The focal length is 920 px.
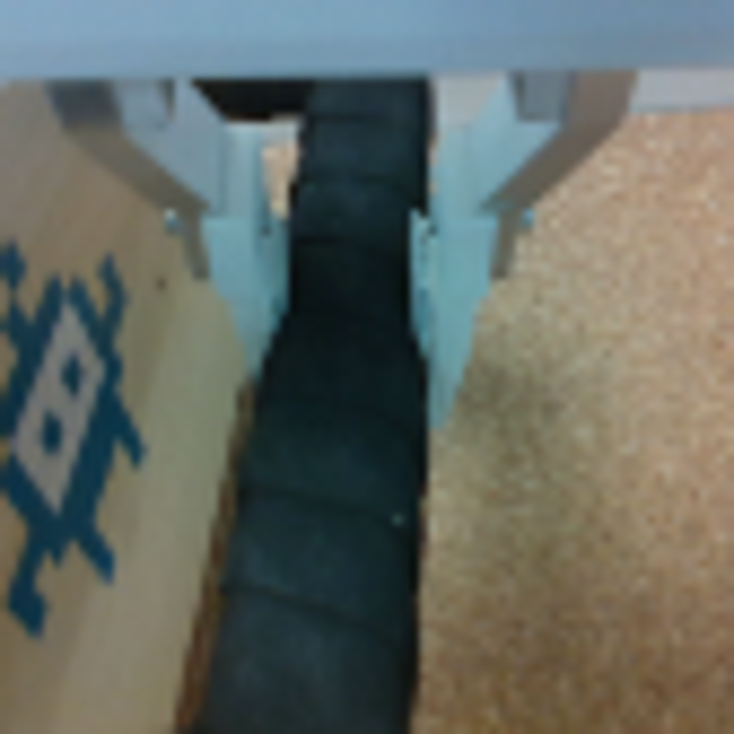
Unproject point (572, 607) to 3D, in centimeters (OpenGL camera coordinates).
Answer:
(6.0, -7.3, -28.2)

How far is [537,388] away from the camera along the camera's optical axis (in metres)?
0.336

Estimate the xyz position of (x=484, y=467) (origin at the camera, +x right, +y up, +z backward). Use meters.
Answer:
(0.038, -0.034, -0.318)

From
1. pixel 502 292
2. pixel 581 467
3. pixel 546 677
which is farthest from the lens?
pixel 502 292

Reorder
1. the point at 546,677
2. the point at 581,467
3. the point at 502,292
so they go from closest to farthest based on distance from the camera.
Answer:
the point at 546,677, the point at 581,467, the point at 502,292

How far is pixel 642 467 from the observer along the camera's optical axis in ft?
1.017

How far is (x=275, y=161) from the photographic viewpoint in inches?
16.17

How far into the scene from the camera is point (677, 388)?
32.9 cm

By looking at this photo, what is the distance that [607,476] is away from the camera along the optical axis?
30.9 centimetres

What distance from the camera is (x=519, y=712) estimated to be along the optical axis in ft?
0.870

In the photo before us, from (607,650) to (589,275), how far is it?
156 millimetres

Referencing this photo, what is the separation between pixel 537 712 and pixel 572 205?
0.218m

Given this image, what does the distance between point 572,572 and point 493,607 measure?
0.090 ft

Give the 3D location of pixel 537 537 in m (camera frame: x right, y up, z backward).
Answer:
(0.052, -0.055, -0.298)

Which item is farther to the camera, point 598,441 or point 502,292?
point 502,292

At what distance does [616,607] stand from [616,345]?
4.15 inches

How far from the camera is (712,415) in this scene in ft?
1.048

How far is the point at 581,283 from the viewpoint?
1.205 feet

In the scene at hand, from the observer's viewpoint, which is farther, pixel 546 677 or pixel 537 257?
pixel 537 257

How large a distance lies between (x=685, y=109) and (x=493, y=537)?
23.7 cm

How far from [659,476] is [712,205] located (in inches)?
5.45

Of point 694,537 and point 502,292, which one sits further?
point 502,292

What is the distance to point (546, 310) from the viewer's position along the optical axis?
0.361 meters
